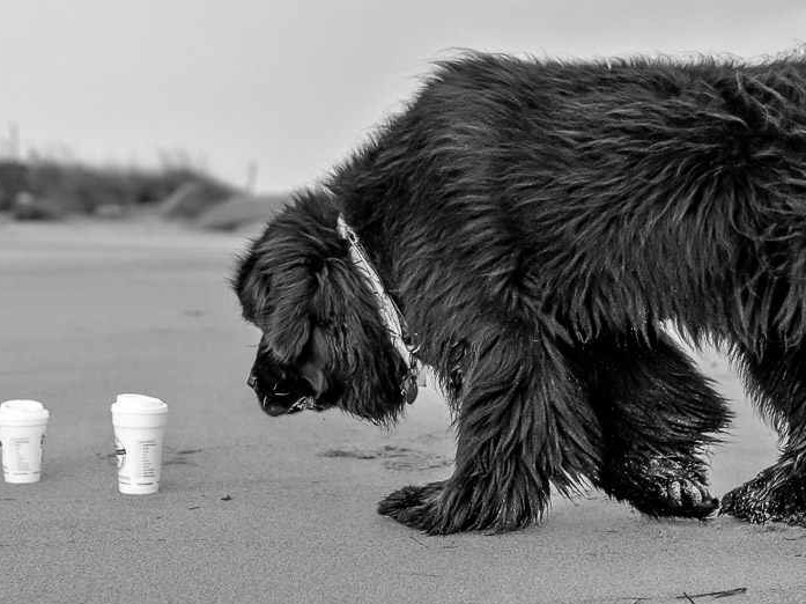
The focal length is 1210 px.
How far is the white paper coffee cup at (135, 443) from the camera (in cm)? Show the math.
Endpoints: (139, 393), (139, 495)
Real size ≈ 28.8 cm
Size in pixels = 495 - 393 = 102 px
Depth = focal length · real size / size in pixels = 1210 · 28.8 / 102 = 341.6 cm
